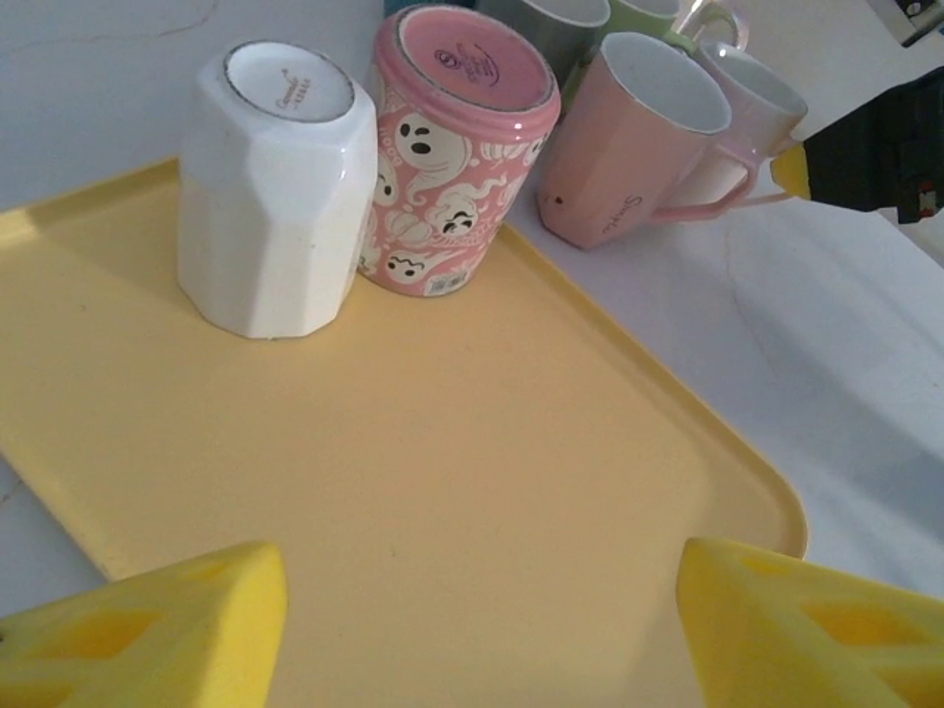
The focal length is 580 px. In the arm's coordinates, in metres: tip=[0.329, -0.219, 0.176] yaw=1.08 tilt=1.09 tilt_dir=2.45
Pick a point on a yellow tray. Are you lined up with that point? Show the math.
Yellow tray: at (443, 488)
Going straight down, the gripper lands at: (340, 674)
Error right in the image ~ 0.038 m
Error up in the image ~ 0.077 m
Image right, in the arm's axes = (cos(yaw), sin(yaw)) = (cos(1.08), sin(1.08)) = (0.471, 0.882)
Image up, in the arm's axes = (-sin(yaw), cos(yaw)) = (-0.882, 0.471)
Move = error right * image right + error up * image up = 0.038 * (0.471, 0.882) + 0.077 * (-0.882, 0.471) = (-0.050, 0.070) m
New position = tip + move = (0.329, -0.219) + (-0.050, 0.070) = (0.279, -0.149) m
Length of the move = sqrt((-0.050)**2 + 0.070**2) = 0.086 m
Lined up (within 0.02 m)? 0.086 >= 0.02, so no
